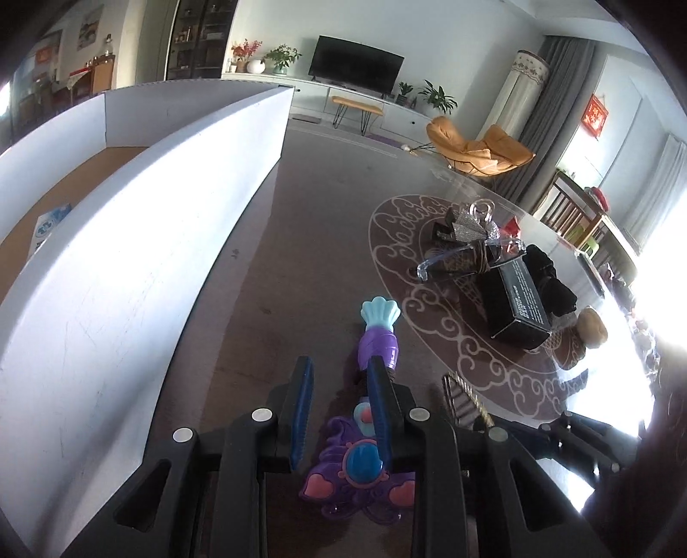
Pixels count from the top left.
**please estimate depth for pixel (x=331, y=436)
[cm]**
12.5 cm

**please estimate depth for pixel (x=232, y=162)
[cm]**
14.9 cm

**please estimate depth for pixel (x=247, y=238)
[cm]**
20.2 cm

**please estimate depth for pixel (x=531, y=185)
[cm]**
191.6 cm

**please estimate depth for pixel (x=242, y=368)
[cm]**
13.8 cm

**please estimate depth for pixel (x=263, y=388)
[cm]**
13.5 cm

